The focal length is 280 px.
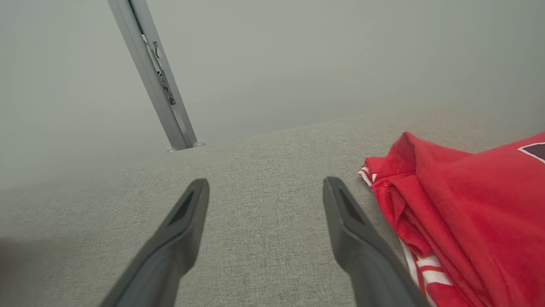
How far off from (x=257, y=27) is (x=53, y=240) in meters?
0.539

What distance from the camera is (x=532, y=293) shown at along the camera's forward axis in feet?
0.511

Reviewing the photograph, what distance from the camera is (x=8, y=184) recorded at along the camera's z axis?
788mm

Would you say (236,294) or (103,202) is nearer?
(236,294)

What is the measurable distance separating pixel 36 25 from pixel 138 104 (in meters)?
0.264

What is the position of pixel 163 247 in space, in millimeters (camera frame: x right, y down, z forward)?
(-29, 25, 73)

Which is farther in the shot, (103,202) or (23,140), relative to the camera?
(23,140)

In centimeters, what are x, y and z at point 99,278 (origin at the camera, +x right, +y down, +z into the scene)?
(-15.0, 10.8, 23.2)

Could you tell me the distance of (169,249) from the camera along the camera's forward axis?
0.239 feet

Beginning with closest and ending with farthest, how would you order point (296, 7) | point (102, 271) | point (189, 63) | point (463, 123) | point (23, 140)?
point (102, 271), point (463, 123), point (296, 7), point (189, 63), point (23, 140)

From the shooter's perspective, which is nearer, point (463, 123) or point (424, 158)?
point (424, 158)

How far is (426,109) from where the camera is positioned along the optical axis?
43.0 cm

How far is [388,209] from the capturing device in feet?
0.719

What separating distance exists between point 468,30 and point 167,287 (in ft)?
2.587

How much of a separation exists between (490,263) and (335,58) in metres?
0.577

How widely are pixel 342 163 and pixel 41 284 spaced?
1.051 feet

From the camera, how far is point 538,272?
15.8cm

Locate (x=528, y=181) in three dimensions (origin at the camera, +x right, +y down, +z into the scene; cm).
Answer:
(18.6, 2.0, 20.6)

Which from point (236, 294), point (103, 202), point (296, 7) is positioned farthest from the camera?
point (296, 7)

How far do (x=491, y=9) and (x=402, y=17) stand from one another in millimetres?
191

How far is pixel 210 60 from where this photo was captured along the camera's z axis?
65.8cm

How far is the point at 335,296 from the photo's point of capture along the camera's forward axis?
0.628 ft

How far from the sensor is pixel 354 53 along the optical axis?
2.147 ft
